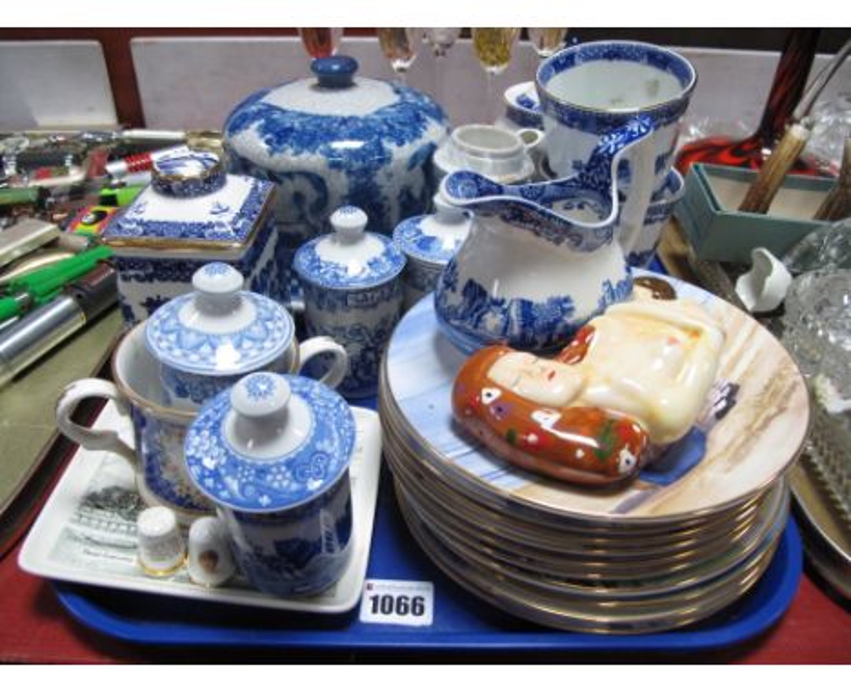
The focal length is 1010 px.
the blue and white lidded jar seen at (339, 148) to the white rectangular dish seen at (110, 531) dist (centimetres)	29.0
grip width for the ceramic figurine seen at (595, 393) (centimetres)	7.3
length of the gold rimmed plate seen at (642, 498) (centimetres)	21.2
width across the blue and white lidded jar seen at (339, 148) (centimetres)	14.5
